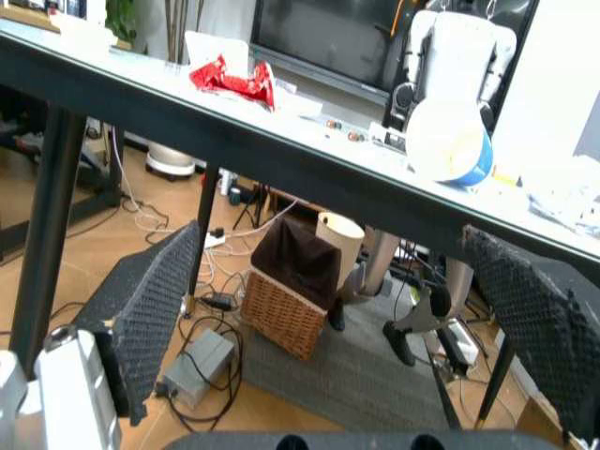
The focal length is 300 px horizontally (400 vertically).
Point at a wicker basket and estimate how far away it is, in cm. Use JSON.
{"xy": [277, 311], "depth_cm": 111.2}
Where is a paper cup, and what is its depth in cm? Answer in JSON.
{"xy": [336, 230], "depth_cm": 146.6}
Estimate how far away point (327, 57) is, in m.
2.425
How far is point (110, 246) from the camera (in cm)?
154.1
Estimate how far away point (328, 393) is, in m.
1.078
